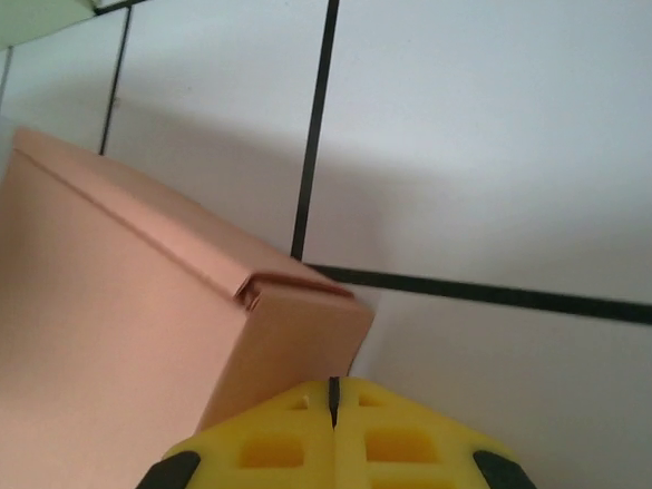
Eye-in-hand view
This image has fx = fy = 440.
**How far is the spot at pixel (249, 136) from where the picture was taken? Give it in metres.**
0.136

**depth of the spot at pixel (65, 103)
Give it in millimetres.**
194

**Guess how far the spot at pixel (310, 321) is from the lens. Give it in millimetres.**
85

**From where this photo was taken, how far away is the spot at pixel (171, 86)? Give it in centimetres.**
15.9

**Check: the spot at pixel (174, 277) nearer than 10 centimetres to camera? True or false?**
true

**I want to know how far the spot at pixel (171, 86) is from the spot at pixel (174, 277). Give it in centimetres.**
10.4

